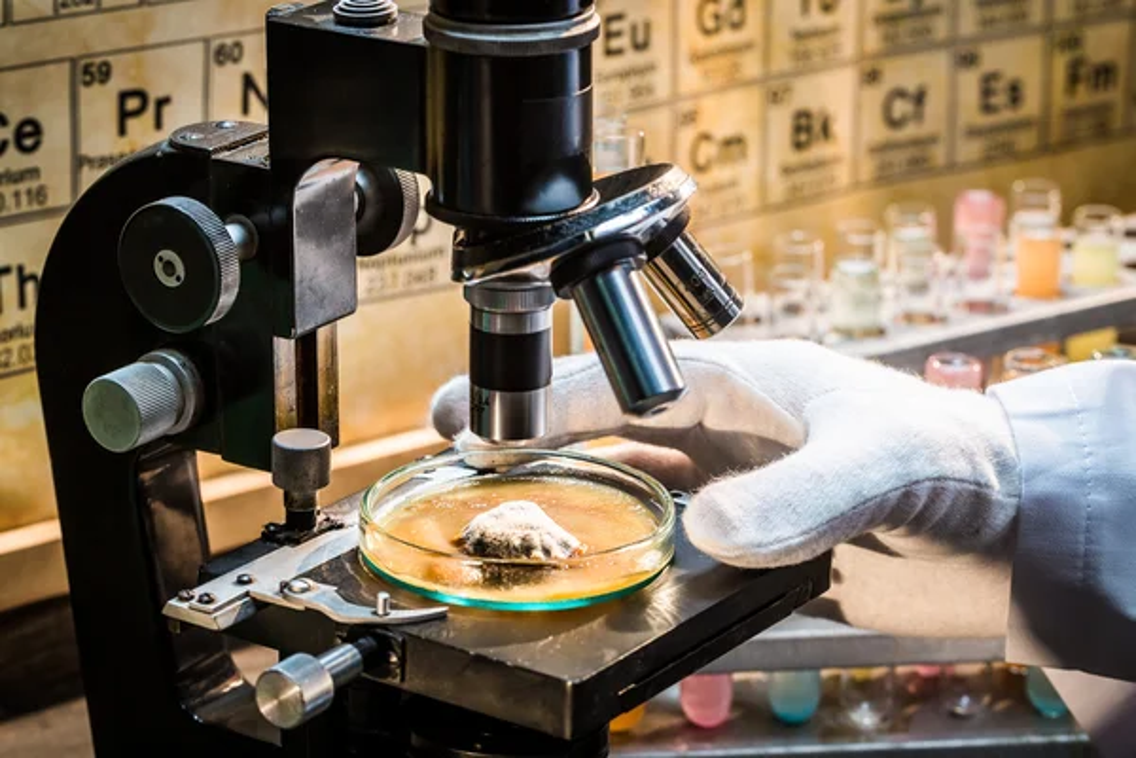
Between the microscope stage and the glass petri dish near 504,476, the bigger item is the microscope stage.
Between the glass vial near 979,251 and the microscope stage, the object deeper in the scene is the glass vial.
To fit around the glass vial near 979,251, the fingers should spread 1.7 centimetres.
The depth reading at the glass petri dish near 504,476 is 73.8 centimetres.
